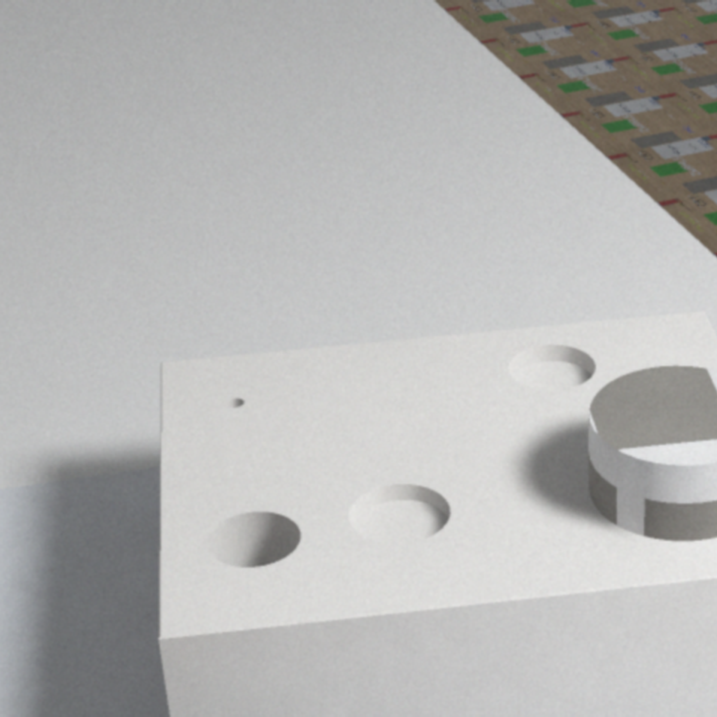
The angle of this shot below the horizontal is 31 degrees.
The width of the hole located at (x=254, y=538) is 1.1 in.
